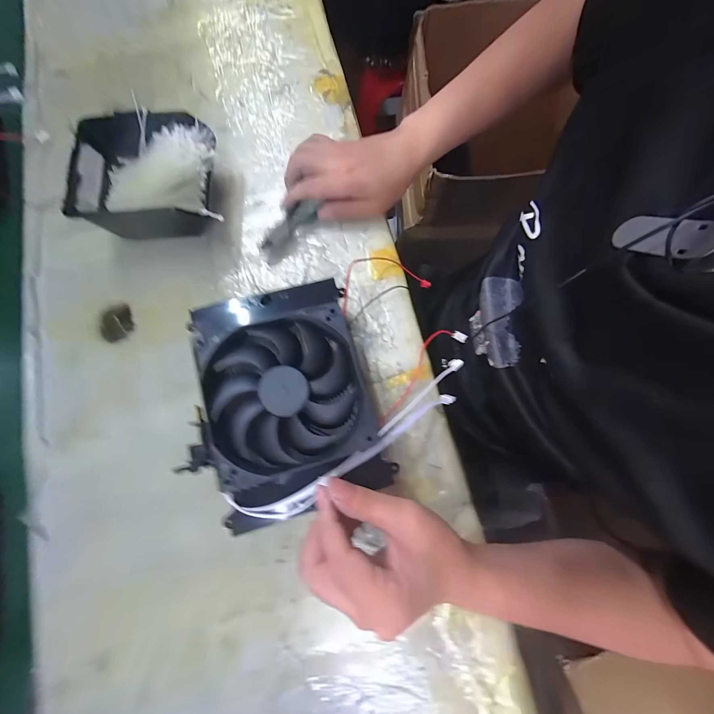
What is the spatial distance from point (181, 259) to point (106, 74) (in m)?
0.31

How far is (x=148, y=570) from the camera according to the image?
0.939 feet

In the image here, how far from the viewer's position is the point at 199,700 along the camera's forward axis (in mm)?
266

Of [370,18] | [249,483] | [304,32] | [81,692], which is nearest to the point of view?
[249,483]

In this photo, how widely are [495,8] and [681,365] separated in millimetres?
881

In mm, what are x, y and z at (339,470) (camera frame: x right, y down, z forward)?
(-14, 89, 242)

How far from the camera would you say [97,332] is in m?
0.34

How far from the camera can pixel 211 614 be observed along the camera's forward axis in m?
0.28

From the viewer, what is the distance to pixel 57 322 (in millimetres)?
335

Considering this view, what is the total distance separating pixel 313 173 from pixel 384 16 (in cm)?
73.2

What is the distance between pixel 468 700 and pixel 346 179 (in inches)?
19.25

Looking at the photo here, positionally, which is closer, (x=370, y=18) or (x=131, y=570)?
(x=131, y=570)

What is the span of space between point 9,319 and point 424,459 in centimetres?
52.1

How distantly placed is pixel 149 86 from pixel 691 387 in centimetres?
63.8

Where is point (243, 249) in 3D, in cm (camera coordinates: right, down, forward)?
(-13.0, -12.4, 35.2)

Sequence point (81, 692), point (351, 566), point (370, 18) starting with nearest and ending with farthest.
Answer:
point (351, 566) < point (81, 692) < point (370, 18)

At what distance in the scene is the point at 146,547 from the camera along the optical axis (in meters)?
0.29

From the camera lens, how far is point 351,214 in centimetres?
34.5

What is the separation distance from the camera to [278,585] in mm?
284

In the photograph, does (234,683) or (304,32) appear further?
(304,32)

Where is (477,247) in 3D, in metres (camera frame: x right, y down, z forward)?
(0.301, -0.275, 0.765)

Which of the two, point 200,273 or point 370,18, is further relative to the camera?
point 370,18

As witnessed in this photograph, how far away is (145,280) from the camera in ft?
1.17
